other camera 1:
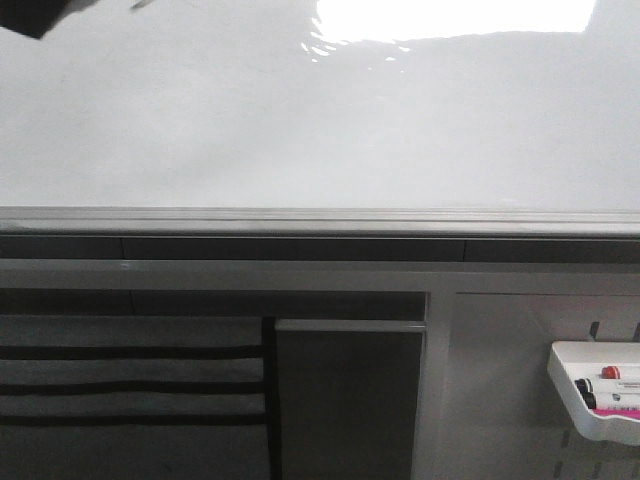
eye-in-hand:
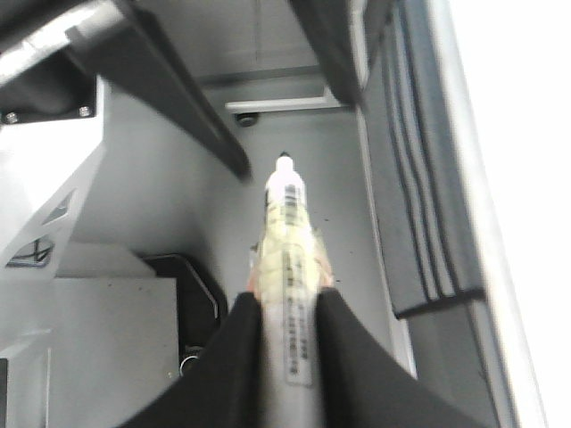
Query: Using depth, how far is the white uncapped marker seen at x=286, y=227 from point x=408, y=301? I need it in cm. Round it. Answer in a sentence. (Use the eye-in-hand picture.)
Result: The distance is about 49cm.
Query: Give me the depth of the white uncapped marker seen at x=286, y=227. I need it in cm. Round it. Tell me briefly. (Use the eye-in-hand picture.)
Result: Roughly 13cm from the viewpoint.
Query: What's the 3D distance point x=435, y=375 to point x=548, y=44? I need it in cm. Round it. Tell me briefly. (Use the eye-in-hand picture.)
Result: About 93cm apart.
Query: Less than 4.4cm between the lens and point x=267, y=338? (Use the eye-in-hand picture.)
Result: No.
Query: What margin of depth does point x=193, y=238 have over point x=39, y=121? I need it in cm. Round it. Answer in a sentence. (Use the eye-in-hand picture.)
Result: It's 73cm farther away.
